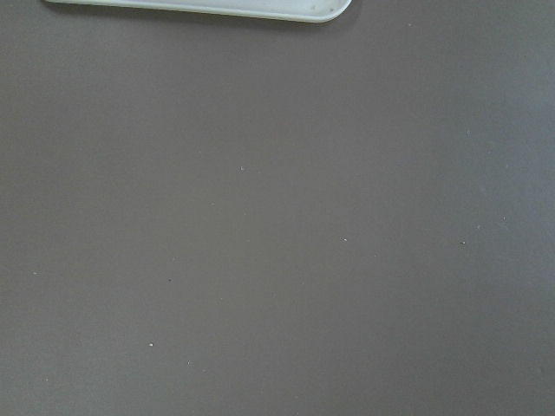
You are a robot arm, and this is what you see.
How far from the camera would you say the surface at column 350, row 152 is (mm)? Approx. 369 millimetres.
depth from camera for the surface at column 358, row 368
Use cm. Approx. 37 centimetres.
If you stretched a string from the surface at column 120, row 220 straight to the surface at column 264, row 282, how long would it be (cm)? Approx. 14 centimetres.
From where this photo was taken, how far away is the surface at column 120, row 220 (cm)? Approx. 37 centimetres.
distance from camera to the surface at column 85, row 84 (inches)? Approx. 15 inches.
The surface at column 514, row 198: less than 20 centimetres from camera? No.
